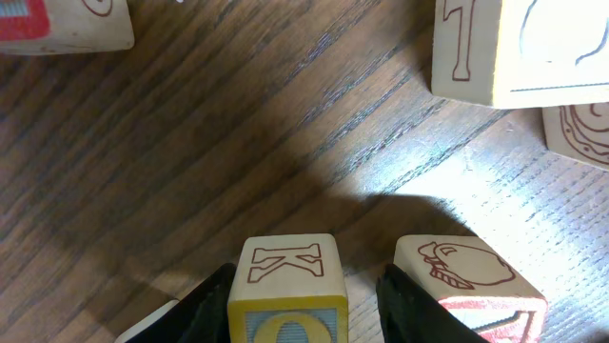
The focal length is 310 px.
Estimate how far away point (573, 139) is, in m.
0.083
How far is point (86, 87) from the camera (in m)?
0.086
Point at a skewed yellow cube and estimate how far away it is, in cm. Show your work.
Pixel: (288, 308)
Edge pixels: (231, 288), (344, 288)
Apparent span = 344 − 231 = 113 px
True span ≈ 2.8 cm
Depth = focal length × true span / apparent span = 310 × 2.8 / 113 = 7.7 cm
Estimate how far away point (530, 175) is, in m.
0.098
